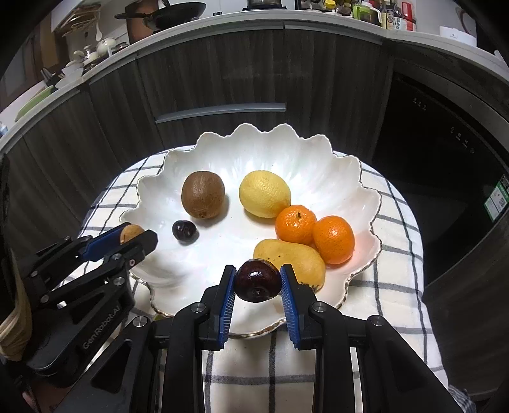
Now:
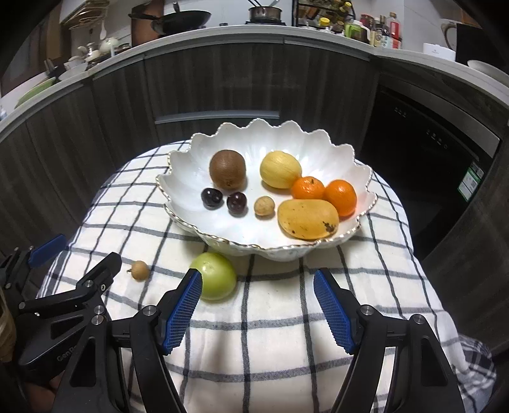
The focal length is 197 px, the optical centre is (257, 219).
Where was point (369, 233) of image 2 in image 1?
[371, 275]
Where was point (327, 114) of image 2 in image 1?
[337, 104]
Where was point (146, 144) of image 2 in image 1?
[148, 145]
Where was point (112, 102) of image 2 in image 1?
[110, 104]
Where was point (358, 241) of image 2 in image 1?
[355, 287]
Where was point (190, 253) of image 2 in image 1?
hidden
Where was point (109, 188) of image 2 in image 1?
[97, 209]
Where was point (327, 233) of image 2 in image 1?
hidden
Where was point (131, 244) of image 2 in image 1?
hidden
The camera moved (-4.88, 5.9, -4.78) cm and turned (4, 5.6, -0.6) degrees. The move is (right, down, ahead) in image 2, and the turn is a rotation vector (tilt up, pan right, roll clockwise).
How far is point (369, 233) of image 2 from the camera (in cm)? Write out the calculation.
Same point in image 1: (371, 275)
Lens distortion: too large to triangulate
Estimated depth ≈ 24.8 cm
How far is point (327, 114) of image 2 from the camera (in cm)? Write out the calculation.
Same point in image 1: (337, 104)
Lens distortion: too large to triangulate
Estimated depth ≈ 72.2 cm
